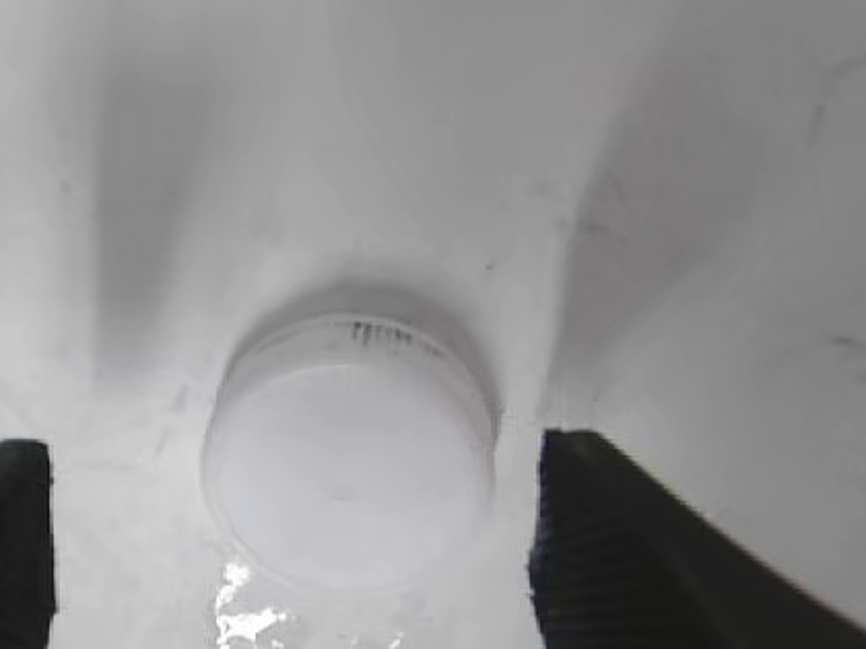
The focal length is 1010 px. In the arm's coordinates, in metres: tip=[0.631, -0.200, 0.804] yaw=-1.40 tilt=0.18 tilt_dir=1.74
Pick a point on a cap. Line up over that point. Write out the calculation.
Cap: pixel (347, 448)
Going straight down, the gripper lands at: (310, 459)
Offset right in the picture ≈ 0.004 m
Offset up in the picture ≈ 0.002 m
Picture right, in the arm's axes = (cos(yaw), sin(yaw)) = (cos(-1.40), sin(-1.40)) = (0.170, -0.985)
Picture up, in the arm's axes = (-sin(yaw), cos(yaw)) = (0.985, 0.170)
Move = offset right × picture right + offset up × picture up = 0.004 × (0.170, -0.985) + 0.002 × (0.985, 0.170) = (0.003, -0.004) m
Goal = tip + move = (0.631, -0.200) + (0.003, -0.004) = (0.634, -0.204) m
Distance to move = √(0.003² + (-0.004)²) = 0.005 m
Lined up before moving (within 0.02 m)? 0.005 < 0.02, so yes
